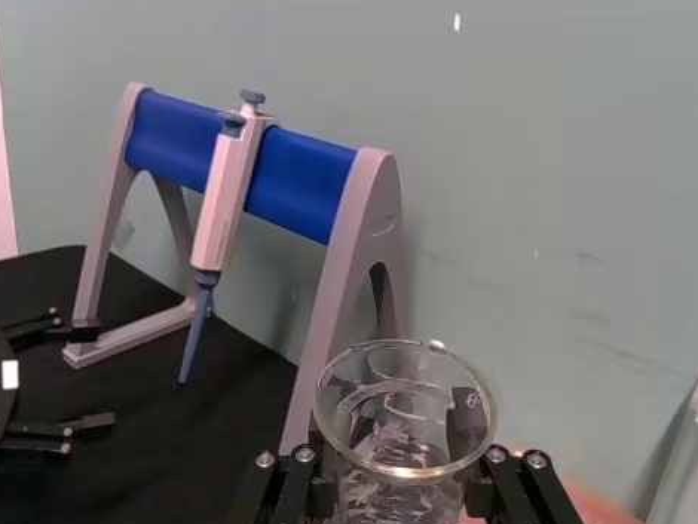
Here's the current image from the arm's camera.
**Between the surface at (x=54, y=49) and the surface at (x=688, y=174), how far is it? I need it in mm.**
813

**Nearer to camera: the surface at (x=54, y=49), or the surface at (x=418, y=149)?**
surface at (x=418, y=149)

**How far is the surface at (x=201, y=303) from where the picture was taken? I need it in mm.**
457

**What's the camera depth reading for the surface at (x=107, y=319)? I need it in mm.**
678

**So how far away from us is the surface at (x=129, y=208) in this picture? I need it in mm.**
781

**Under 900mm from the camera, the surface at (x=591, y=417)?**
Yep.

**Please give distance of the surface at (x=107, y=319) from the surface at (x=129, y=208). I need it in mm.**
172

